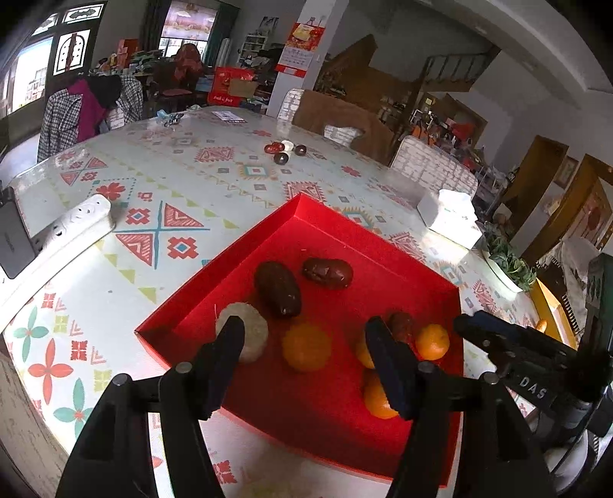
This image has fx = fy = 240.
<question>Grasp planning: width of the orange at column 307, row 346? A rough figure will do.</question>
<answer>0.03 m</answer>
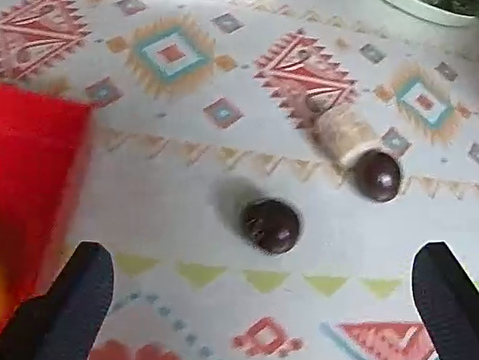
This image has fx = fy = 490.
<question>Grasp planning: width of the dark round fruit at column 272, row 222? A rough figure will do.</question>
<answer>0.03 m</answer>
